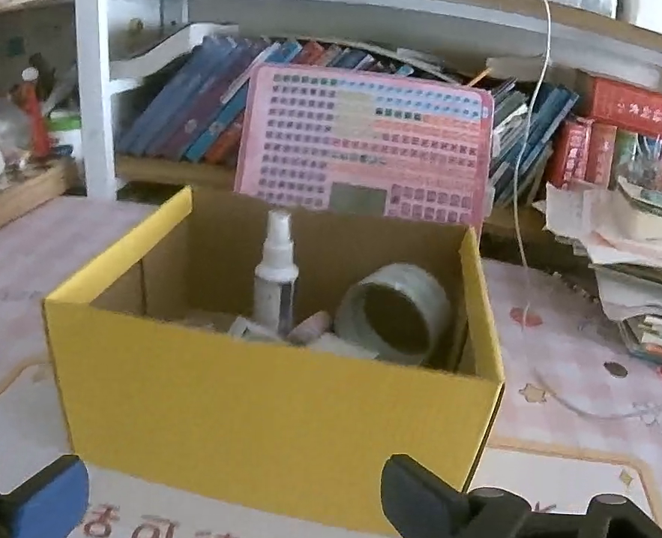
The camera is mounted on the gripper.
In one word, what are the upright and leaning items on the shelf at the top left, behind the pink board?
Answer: Books
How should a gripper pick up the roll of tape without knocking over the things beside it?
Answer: Reach down from above, pinch the rim of the roll gently, and lift it straight up.
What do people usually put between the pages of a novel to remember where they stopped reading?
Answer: A bookmark
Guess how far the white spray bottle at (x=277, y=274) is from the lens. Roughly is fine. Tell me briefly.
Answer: Roughly 17 inches.
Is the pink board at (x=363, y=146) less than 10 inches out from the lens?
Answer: No.
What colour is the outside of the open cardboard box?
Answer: Yellow
